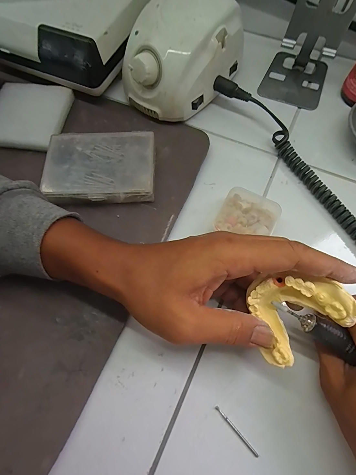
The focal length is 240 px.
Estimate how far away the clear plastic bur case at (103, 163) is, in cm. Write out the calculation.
Edges: (43, 167), (154, 167)
Actual size: about 12.4 cm
Size in the image = 154 - 43 = 111 px
Distance from the camera = focal length * actual size / size in the image = 240 * 12.4 / 111 = 26.8 cm
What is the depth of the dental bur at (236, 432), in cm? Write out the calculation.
Edges: (215, 405), (258, 457)
Actual size: about 5.4 cm
Size in the image = sqrt((258 - 215)^2 + (457 - 405)^2) = 67 px
Distance from the camera = focal length * actual size / size in the image = 240 * 5.4 / 67 = 19.3 cm
